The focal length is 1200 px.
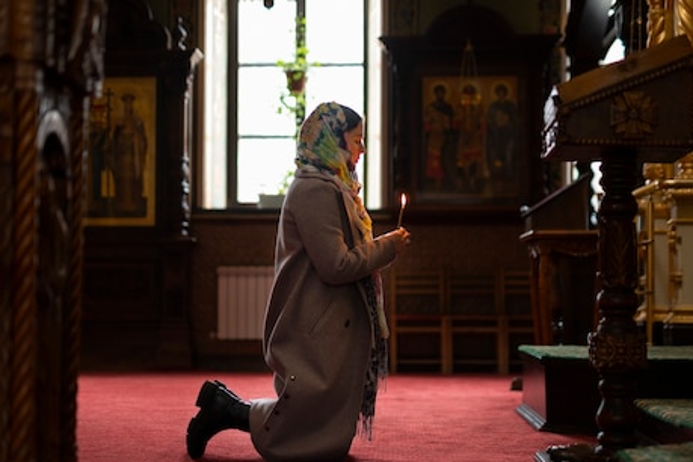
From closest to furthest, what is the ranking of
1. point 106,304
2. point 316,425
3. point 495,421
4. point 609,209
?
point 609,209 < point 316,425 < point 495,421 < point 106,304

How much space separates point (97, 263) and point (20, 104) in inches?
307

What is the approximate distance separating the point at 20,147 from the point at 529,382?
373cm

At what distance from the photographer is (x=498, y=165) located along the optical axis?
1013 centimetres

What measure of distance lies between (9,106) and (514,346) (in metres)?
7.80

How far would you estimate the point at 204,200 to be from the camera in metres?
10.4

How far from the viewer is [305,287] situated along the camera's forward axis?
420cm

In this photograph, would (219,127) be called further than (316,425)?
Yes

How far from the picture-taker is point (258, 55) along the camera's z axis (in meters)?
10.7

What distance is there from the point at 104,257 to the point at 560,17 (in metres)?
4.36

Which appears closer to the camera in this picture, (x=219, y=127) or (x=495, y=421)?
(x=495, y=421)

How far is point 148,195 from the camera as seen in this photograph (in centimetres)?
1010

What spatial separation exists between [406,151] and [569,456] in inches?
270

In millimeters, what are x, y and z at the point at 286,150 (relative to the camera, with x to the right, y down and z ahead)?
(-537, -718, 10687)

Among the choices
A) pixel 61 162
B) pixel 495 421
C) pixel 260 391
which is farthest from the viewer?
pixel 260 391

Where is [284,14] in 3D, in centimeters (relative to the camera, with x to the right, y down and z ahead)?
(-55, -193, 1071)

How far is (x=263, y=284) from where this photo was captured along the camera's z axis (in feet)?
33.2

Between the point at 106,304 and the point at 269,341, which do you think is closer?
the point at 269,341

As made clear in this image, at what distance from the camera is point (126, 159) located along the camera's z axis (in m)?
10.1

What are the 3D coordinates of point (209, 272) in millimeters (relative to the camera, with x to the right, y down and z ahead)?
(-1170, 354, 10212)

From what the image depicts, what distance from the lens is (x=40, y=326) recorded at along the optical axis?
8.20 feet

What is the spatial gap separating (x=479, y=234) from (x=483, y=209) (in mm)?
231

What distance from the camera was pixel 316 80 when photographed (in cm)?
1067
